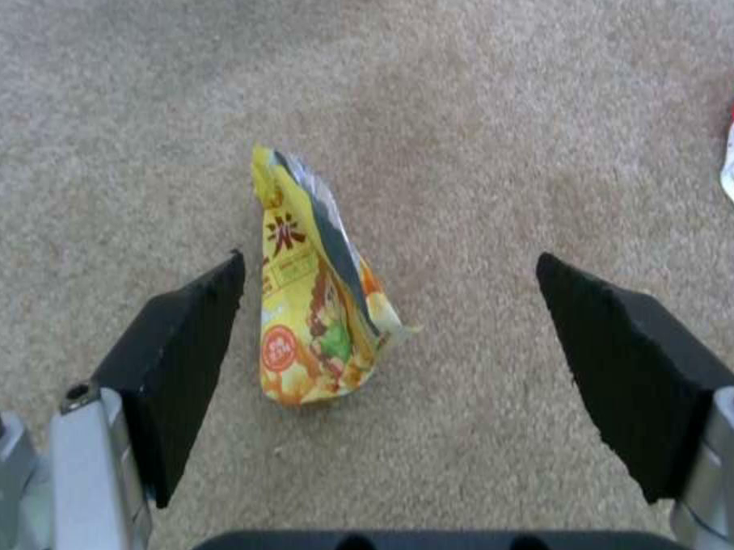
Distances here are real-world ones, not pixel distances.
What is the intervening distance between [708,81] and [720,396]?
292mm

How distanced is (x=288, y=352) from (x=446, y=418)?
0.08 m

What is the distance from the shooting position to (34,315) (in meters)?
0.18

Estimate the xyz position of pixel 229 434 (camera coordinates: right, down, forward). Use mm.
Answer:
(-63, 54, 174)

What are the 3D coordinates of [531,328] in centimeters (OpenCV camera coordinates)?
(8.4, 2.1, 20.1)

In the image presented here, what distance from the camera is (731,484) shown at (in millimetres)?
70

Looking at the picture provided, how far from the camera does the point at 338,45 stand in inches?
10.28

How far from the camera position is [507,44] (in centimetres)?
27.5

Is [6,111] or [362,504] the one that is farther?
[6,111]

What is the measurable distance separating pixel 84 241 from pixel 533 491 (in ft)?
0.79

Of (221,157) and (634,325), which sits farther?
(221,157)

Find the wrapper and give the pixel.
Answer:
[315,308]

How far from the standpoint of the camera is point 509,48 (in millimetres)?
274

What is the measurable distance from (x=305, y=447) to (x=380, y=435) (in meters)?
0.04

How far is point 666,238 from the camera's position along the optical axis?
0.739ft

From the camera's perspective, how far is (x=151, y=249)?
20.1cm

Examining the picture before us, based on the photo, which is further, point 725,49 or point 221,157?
point 725,49

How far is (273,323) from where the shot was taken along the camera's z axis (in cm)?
17.8
